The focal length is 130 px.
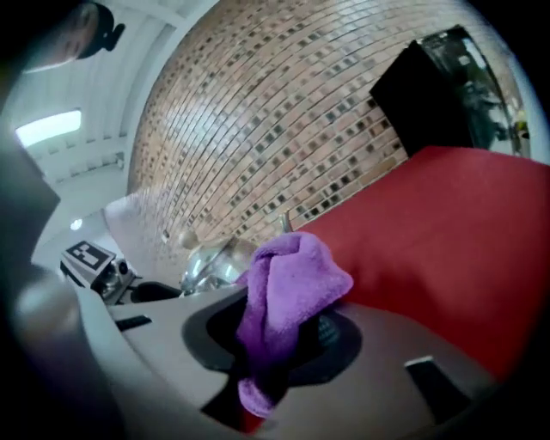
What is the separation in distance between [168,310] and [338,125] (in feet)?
2.543

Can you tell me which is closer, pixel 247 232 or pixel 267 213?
pixel 267 213

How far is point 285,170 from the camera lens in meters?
0.685

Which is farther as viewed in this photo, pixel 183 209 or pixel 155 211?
pixel 155 211

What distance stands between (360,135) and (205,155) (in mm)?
926

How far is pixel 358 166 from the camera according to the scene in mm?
569

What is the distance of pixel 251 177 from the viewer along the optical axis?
0.755m

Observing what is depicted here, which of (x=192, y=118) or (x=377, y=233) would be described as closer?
(x=377, y=233)

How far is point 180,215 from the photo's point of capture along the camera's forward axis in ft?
3.574

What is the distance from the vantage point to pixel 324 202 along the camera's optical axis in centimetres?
70.1

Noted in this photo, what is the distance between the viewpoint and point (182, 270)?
1597mm

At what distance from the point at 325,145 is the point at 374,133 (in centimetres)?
26.2

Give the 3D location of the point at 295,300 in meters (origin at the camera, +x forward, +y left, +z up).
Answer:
(0.072, -0.013, -0.051)

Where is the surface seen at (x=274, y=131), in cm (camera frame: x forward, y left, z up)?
(60.9, 0.2, 45.6)

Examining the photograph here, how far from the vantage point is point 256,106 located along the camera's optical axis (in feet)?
1.865

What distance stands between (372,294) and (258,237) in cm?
83.9

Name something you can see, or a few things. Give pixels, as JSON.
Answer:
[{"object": "kettle", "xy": [208, 259]}]

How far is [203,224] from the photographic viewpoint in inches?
41.14
